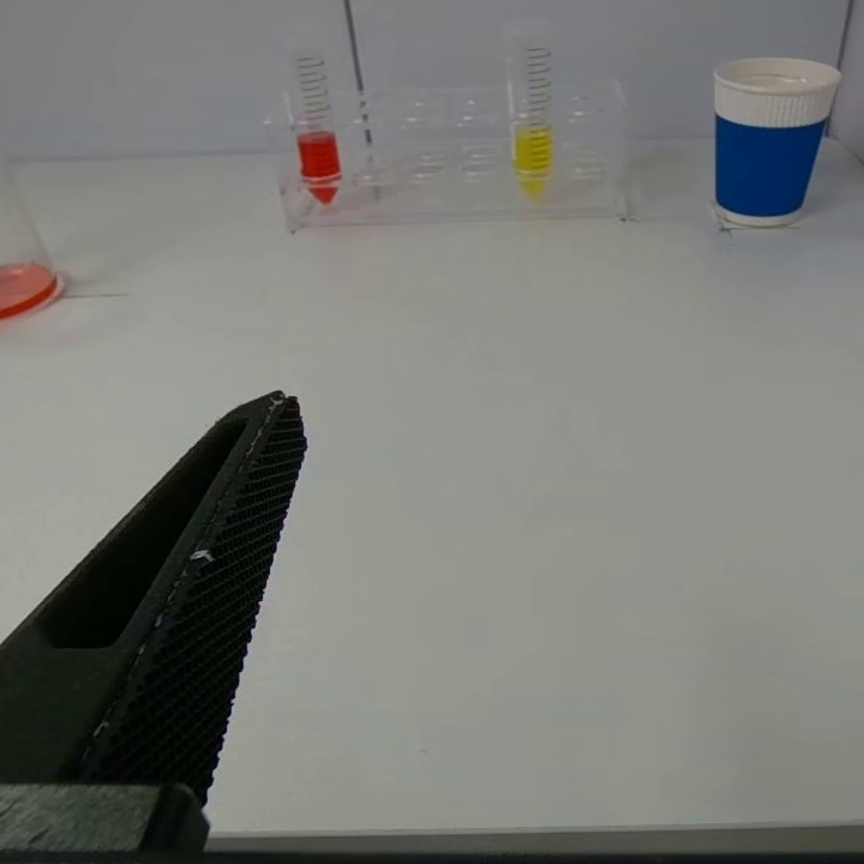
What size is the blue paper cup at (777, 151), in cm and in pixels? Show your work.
True span ≈ 11.1 cm
Edges: (777, 58), (777, 225)
Apparent span = 225 - 58 = 167 px
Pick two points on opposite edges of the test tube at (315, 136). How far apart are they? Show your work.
True span ≈ 9.8 cm
Edges: (303, 48), (325, 204)
Apparent span = √((325 - 303)² + (204 - 48)²) = 158 px
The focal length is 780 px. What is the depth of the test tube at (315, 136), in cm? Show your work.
Depth = focal length × true span / apparent span = 780 × 9.8 / 158 = 48.4 cm
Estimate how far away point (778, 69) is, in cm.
51.3
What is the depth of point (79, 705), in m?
0.070
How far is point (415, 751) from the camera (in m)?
0.233
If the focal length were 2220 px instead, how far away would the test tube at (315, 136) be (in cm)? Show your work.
Depth = focal length × true span / apparent span = 2220 × 9.8 / 158 = 137.7 cm
